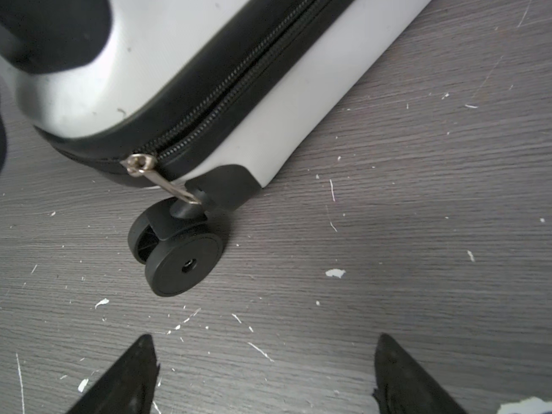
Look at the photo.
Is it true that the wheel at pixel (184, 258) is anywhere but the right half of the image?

Yes

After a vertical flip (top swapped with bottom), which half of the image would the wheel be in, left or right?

Left

